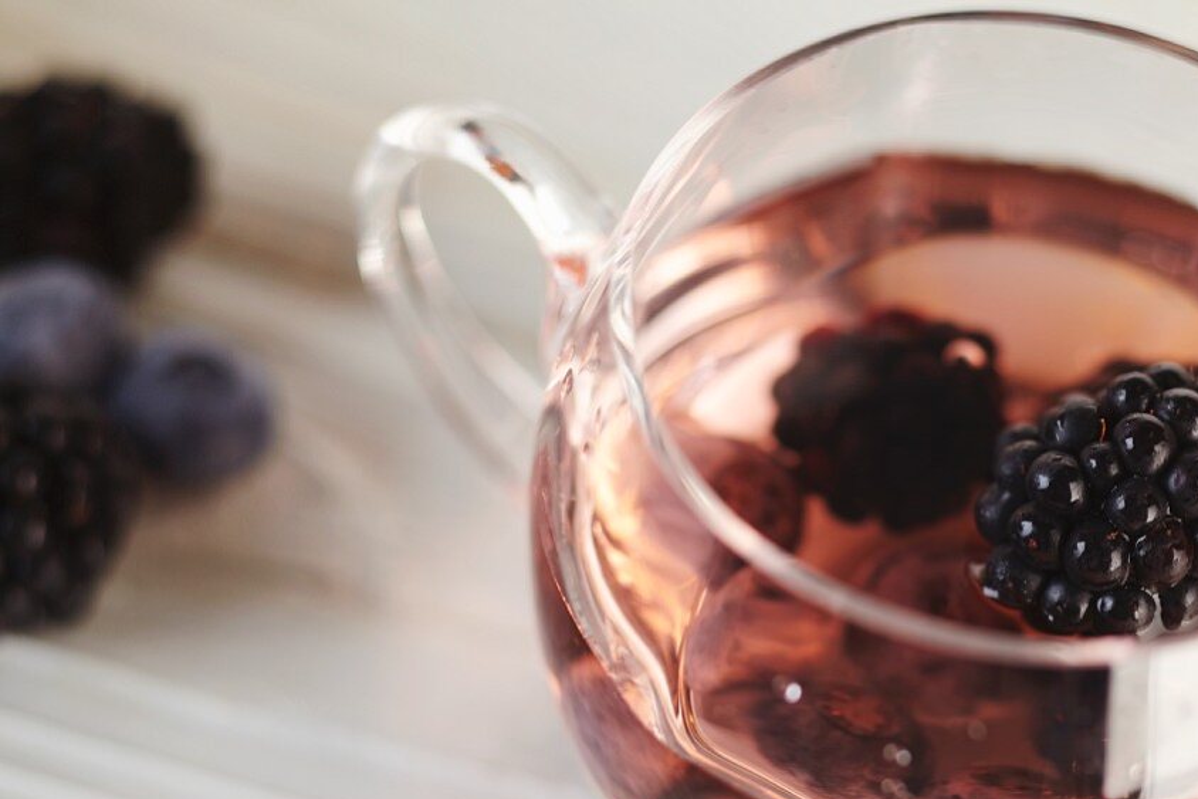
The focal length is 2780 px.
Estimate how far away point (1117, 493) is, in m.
0.21
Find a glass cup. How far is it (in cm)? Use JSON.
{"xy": [890, 686], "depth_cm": 19.0}
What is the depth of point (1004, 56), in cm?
23.0
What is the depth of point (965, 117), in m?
0.24
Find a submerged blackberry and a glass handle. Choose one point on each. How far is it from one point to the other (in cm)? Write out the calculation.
Submerged blackberry: at (1133, 507), depth ≈ 20.6 cm
Glass handle: at (427, 285), depth ≈ 25.3 cm
Offset in the image plane ≈ 6.2 cm
Depth offset = 25.3 − 20.6 = 4.7 cm
Straight-line distance = √(offset in the image plane² + depth offset²) = √(6.2² + 4.7²) = 7.8 cm
